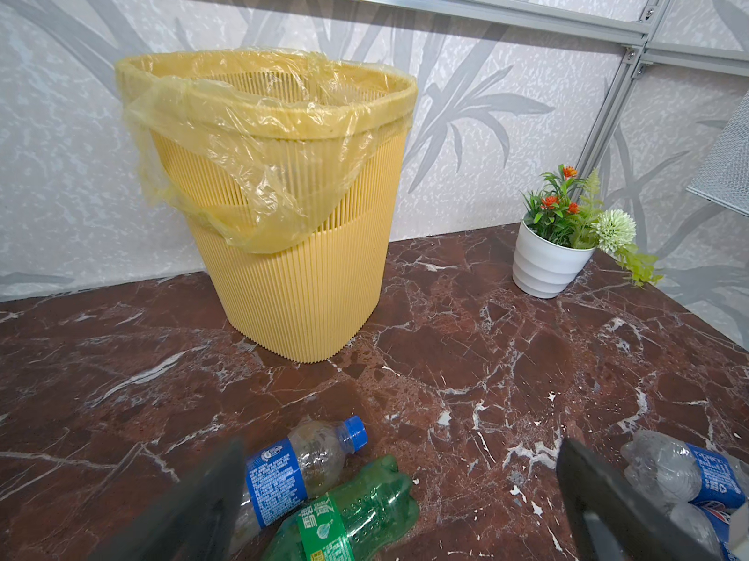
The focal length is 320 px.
Input: how much to move the arm left or right and up or down so it lines up with the green bottle at column 341, row 528
Answer in a sentence.
Output: The offset is 4.4 cm left and 18.4 cm down.
Input: Give me the side offset to the yellow ribbed bin at column 300, row 295, measured from the fingertips. Tell me briefly.
Output: Probably 10.4 cm left.
Input: how much further does the gripper need to advance to be level with the yellow ribbed bin at column 300, row 295
Tell me briefly.
Output: Roughly 23.6 cm.
Input: In the direction the gripper is pointing, how far off is the green bottle at column 341, row 528? Answer in a sentence.
Output: It's 7.7 cm.
